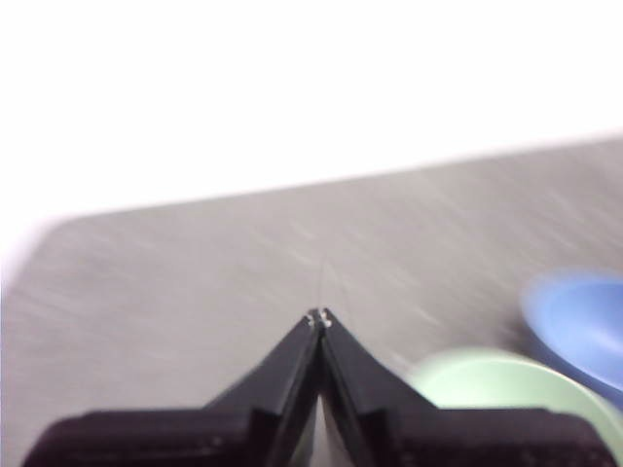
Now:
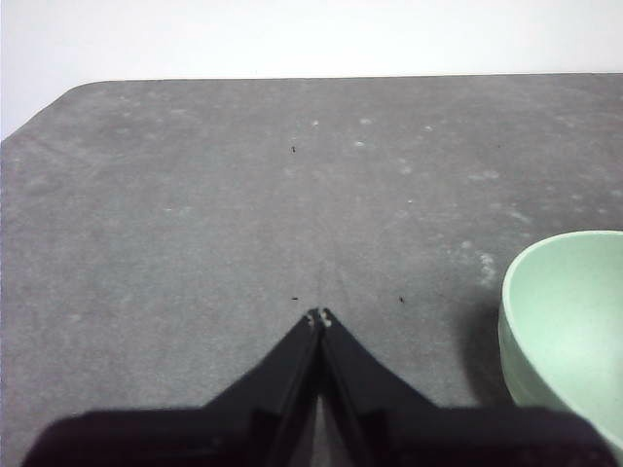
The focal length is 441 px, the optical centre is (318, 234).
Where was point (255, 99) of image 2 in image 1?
[215, 219]
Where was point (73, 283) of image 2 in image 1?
hidden
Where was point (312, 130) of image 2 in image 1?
[267, 248]
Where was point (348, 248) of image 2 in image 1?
hidden
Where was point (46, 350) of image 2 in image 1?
out of view
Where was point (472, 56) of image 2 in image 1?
[393, 154]
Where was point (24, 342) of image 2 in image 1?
out of view
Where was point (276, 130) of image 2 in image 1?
[237, 252]
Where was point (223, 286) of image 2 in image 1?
hidden
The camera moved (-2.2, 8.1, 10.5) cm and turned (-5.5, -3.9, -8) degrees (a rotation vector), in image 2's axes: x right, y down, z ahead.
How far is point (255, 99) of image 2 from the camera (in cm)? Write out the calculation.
Same point in image 1: (215, 219)
Lens distortion: small
With the camera's turn undone = (215, 219) rotated by (5.5, 3.9, 8) degrees = (251, 165)
Parallax in y = 165 − 99 = 66 px
Pixels from centre = 165 − 234 = -69 px
Depth = (focal length × move down − pixels from centre × move ahead) / parallax = (441 × 8.1 − (-69) × 10.5) / 66 = (3572.1 − (-724.5)) / 66 = 4296.6 / 66 = 65.1 cm
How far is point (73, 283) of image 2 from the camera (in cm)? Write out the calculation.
Same point in image 1: hidden, so can't triangulate
Estimated depth ≈ 32.5 cm
